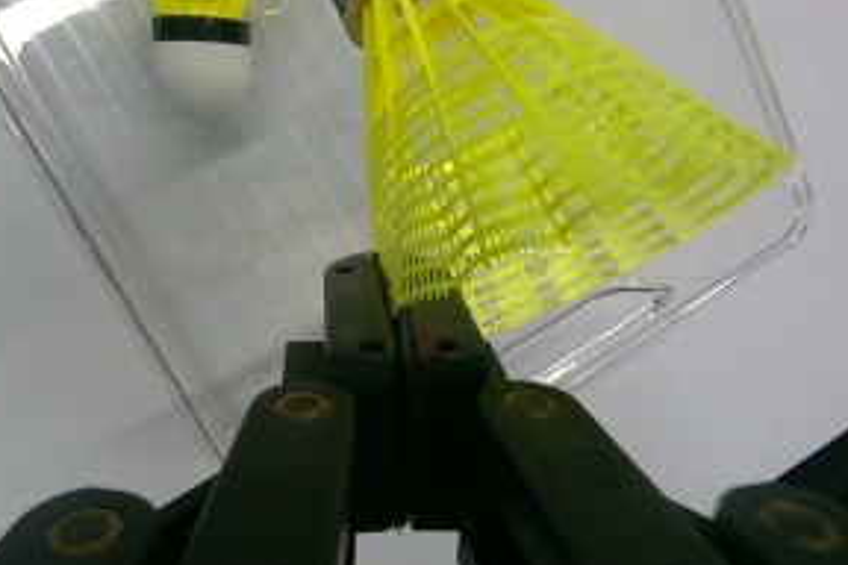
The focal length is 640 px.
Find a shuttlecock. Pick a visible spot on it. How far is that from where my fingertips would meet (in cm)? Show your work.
Where the fingertips would meet: pixel (376, 320), depth ≈ 10.8 cm
Shuttlecock: pixel (201, 30), depth ≈ 16.4 cm
Forward = object depth − fingertip depth = 16.4 − 10.8 = 5.6 cm
Right of the fingertips ≈ -4.2 cm
Down from the fingertips ≈ -7.7 cm
Total distance = √(forward² + right² + down²) = √(5.6² + (-4.2)² + (-7.7)²) = 10.4 cm
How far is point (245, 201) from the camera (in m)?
0.201
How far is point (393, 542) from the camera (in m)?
0.226
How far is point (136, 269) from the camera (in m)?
0.195
